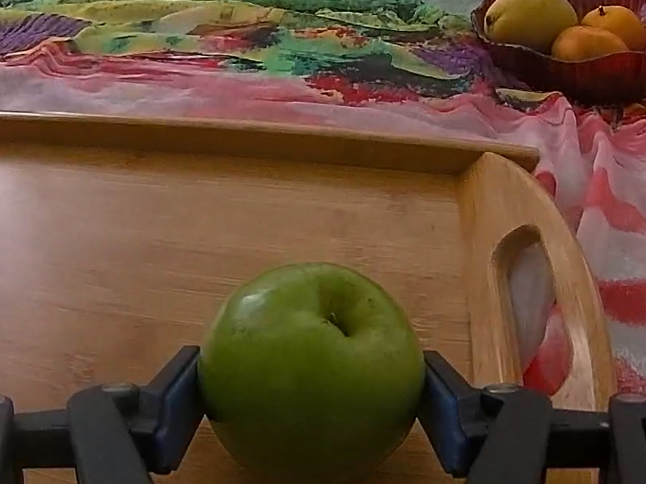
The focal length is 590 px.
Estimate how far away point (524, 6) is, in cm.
44.0
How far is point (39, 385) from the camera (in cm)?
17.6
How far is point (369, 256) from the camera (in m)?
0.24
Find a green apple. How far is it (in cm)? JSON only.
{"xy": [309, 368], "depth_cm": 11.0}
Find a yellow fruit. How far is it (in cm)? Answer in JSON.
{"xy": [528, 17], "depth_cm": 43.7}
